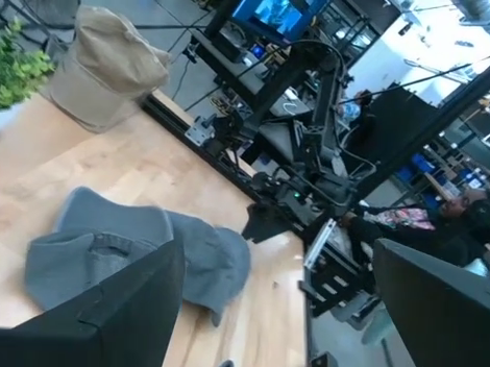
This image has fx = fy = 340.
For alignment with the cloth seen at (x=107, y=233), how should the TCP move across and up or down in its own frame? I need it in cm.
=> Left: 20.8 cm; down: 16.8 cm
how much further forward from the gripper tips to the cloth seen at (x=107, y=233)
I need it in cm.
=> 34.0 cm
